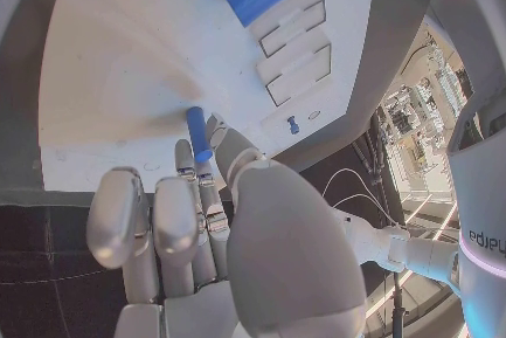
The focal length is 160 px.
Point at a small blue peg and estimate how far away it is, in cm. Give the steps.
Location: (198, 133)
Edge pixels: (192, 107), (204, 163)
Apparent size = sqrt((204 - 192)^2 + (163 - 107)^2) = 57 px
Actual size ≈ 4.6 cm
Depth = focal length * actual size / apparent size = 160 * 4.6 / 57 = 12.9 cm
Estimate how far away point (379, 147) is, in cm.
56.9
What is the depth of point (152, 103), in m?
0.117
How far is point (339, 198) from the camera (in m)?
0.669
